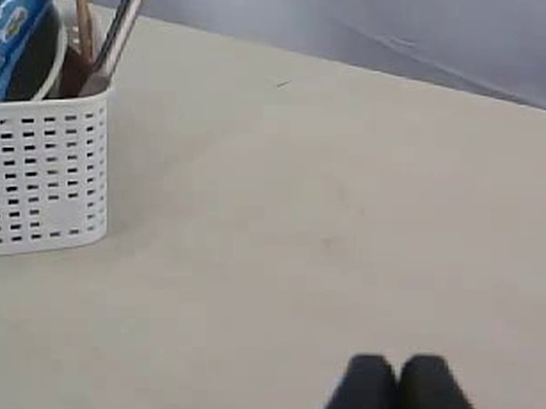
Input: What is the distance between the camera and the surface at (x=376, y=66), in cm?
Output: 103.5
Input: how far away is the surface at (x=160, y=265) from the camera in this shot
[cm]
Output: 48.6
Input: What's the depth of the surface at (x=89, y=111) in this frame, in cm?
Output: 45.6
Input: the surface at (x=111, y=41) further from lens than the surface at (x=89, y=48)
Output: no
Input: Looking at this photo, is the surface at (x=331, y=230) farther from the camera than the surface at (x=360, y=43)?
Output: no
